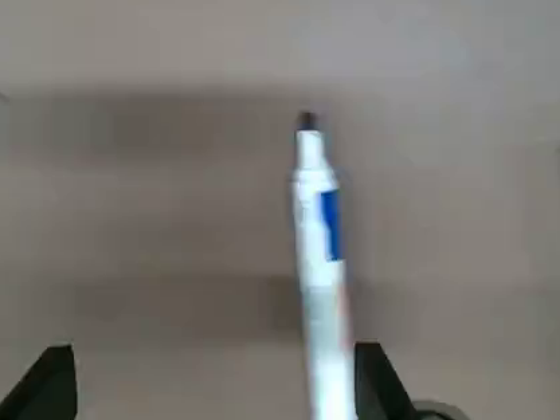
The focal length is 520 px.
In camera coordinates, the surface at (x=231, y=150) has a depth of 21 centimetres.
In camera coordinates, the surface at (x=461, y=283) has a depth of 22 centimetres.
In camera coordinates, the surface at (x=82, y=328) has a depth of 23 centimetres.
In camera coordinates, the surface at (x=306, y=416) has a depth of 24 centimetres.
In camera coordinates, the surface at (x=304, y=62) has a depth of 20 centimetres.
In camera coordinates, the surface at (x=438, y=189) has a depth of 21 centimetres.
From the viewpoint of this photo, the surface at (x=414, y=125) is 21 centimetres away.
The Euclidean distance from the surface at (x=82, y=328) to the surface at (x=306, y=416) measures 11 centimetres.
